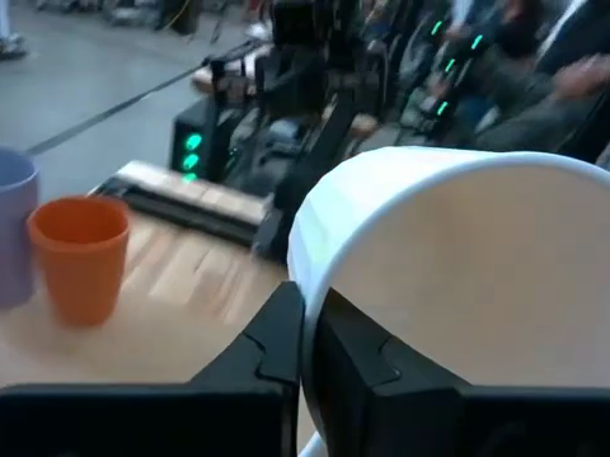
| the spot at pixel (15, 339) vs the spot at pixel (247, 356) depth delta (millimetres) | 266 |
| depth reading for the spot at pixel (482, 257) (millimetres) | 147 |
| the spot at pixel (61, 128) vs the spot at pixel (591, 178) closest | spot at pixel (591, 178) |
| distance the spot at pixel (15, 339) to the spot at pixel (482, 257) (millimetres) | 371 |
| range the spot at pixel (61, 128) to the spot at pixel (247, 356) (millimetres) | 3267 |
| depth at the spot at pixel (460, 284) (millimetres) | 152 |
